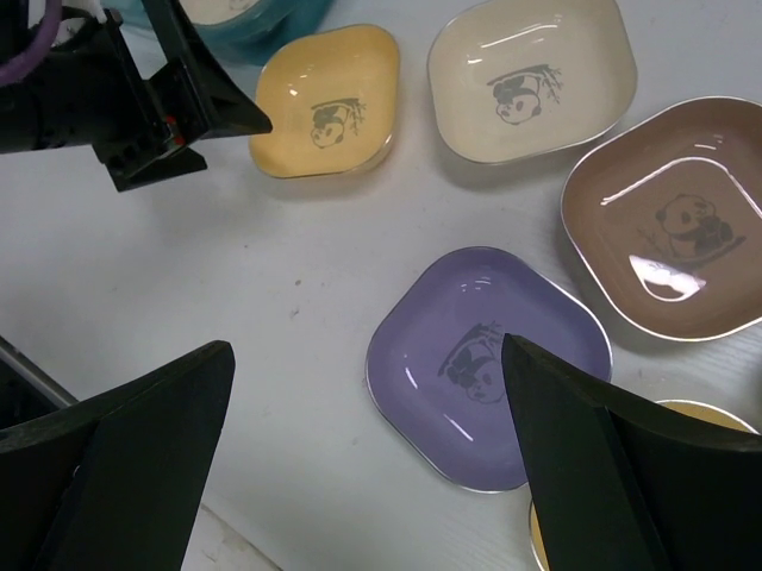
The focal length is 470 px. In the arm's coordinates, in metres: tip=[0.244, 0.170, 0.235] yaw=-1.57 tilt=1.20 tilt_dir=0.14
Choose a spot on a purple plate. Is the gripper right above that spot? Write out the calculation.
Purple plate: pixel (435, 371)
Going straight down, the gripper lands at: (476, 396)
Offset right in the picture ≈ -0.030 m
Offset up in the picture ≈ 0.019 m
Picture right, in the arm's axes = (cos(yaw), sin(yaw)) = (cos(-1.57), sin(-1.57)) = (0.001, -1.000)
Picture up, in the arm's axes = (-sin(yaw), cos(yaw)) = (1.000, 0.001)
Move = offset right × picture right + offset up × picture up = -0.030 × (0.001, -1.000) + 0.019 × (1.000, 0.001) = (0.019, 0.030) m
Goal = tip + move = (0.244, 0.170) + (0.019, 0.030) = (0.263, 0.200) m
Length of the move = √(0.019² + 0.030²) = 0.036 m
Lined up (within 0.02 m)? 0.036 ≥ 0.02, so no
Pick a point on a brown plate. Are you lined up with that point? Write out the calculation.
Brown plate: pixel (662, 214)
Going straight down, the gripper lands at: (476, 396)
Offset right in the picture ≈ 0.137 m
Offset up in the picture ≈ 0.117 m
Picture right, in the arm's axes = (cos(yaw), sin(yaw)) = (cos(-1.57), sin(-1.57)) = (0.001, -1.000)
Picture up, in the arm's axes = (-sin(yaw), cos(yaw)) = (1.000, 0.001)
Move = offset right × picture right + offset up × picture up = 0.137 × (0.001, -1.000) + 0.117 × (1.000, 0.001) = (0.117, -0.137) m
Goal = tip + move = (0.244, 0.170) + (0.117, -0.137) = (0.361, 0.033) m
Length of the move = √(0.117² + (-0.137)²) = 0.180 m
Lined up (within 0.02 m)? 0.180 ≥ 0.02, so no
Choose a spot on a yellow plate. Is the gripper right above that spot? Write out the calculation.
Yellow plate: pixel (326, 89)
Going straight down, the gripper lands at: (476, 396)
Offset right in the picture ≈ -0.120 m
Offset up in the picture ≈ 0.288 m
Picture right, in the arm's axes = (cos(yaw), sin(yaw)) = (cos(-1.57), sin(-1.57)) = (0.001, -1.000)
Picture up, in the arm's axes = (-sin(yaw), cos(yaw)) = (1.000, 0.001)
Move = offset right × picture right + offset up × picture up = -0.120 × (0.001, -1.000) + 0.288 × (1.000, 0.001) = (0.288, 0.120) m
Goal = tip + move = (0.244, 0.170) + (0.288, 0.120) = (0.532, 0.290) m
Length of the move = √(0.288² + 0.120²) = 0.312 m
Lined up (within 0.02 m)? 0.312 ≥ 0.02, so no
